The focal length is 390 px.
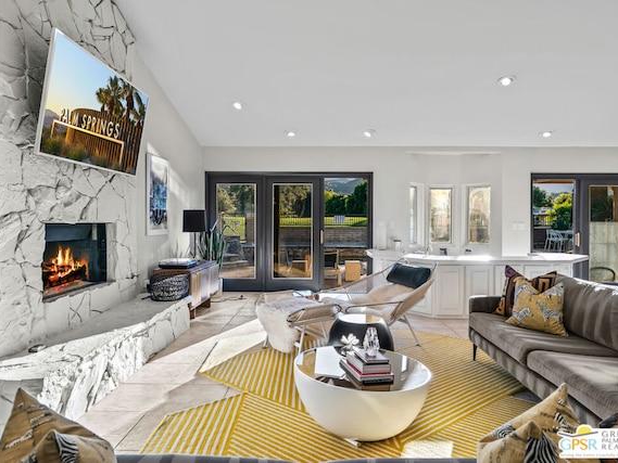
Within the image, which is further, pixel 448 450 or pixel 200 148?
pixel 200 148

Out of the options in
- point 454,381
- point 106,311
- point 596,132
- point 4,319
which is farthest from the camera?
point 596,132

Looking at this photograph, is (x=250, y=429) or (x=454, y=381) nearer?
(x=250, y=429)

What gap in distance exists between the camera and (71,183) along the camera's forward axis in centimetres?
321

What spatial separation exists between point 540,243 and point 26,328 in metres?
6.71

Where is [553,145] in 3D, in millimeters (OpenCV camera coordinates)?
(3758, -1318, 6022)

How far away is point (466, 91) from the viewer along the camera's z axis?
4599 millimetres

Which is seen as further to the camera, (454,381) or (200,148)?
(200,148)

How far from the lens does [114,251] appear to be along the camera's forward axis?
392 centimetres

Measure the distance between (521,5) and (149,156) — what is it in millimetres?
4121

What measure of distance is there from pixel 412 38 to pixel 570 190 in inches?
171

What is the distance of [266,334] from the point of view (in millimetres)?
4047

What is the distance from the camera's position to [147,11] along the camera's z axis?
3755mm

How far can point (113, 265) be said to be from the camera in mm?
3934

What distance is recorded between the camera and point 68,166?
3.17 meters

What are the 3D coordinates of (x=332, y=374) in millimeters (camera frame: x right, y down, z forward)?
(143, 856, 2338)

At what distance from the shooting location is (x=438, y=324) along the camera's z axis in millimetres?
4798

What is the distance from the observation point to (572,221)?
6.33 m

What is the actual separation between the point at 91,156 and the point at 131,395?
1927 mm

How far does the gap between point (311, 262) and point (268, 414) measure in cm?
421

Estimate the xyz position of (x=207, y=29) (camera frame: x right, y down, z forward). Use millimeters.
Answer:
(-989, -1978, 3842)

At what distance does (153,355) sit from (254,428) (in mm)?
1693

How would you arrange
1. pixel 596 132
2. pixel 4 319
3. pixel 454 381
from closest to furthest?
1. pixel 4 319
2. pixel 454 381
3. pixel 596 132
